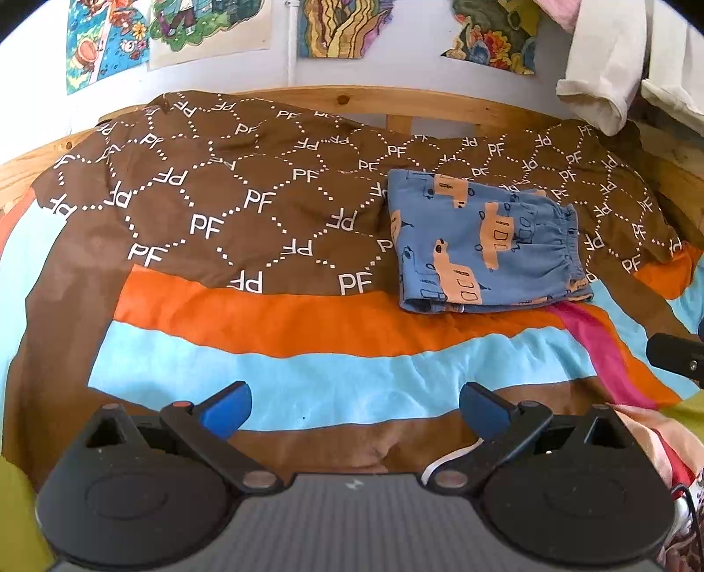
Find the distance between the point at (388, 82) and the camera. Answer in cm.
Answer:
approx. 55.3 centimetres
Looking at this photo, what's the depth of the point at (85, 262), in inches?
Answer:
approx. 7.6 inches
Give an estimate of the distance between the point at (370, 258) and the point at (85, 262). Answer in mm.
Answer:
approx. 273 millimetres
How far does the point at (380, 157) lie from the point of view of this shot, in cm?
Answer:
approx. 49.7 centimetres
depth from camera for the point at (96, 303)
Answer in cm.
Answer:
approx. 18.1 centimetres
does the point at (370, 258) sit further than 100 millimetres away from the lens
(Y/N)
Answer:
Y
